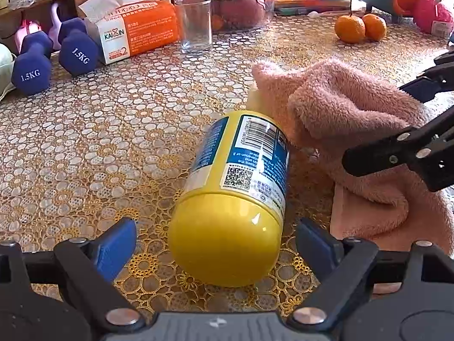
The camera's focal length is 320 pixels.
Between the pink towel seen at (356,135) and the tabletop seen at (58,161), what's closest to the camera? The pink towel.
Distance, the pink towel seen at (356,135) to the orange tissue box seen at (134,28)? Roughly is fine. ~15 in.
To grasp the bottle seen at (237,195), what opening width is needed? Roughly is fine. ~2 in.
How far is the bottle seen at (237,195) located from the tabletop seen at (58,161)? Roughly is fine. ~8 in.
